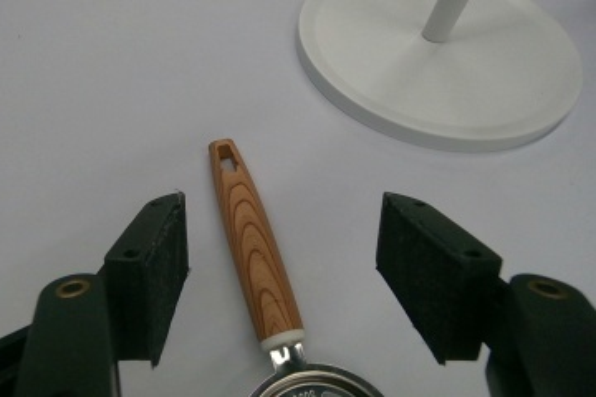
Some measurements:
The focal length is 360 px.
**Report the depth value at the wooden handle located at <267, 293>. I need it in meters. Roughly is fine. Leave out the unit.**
0.16

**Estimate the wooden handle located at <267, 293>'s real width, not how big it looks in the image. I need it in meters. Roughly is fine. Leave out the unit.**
0.02

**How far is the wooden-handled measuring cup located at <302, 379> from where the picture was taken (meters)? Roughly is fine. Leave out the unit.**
0.15

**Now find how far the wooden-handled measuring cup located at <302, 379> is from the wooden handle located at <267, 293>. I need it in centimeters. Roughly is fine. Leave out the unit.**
4

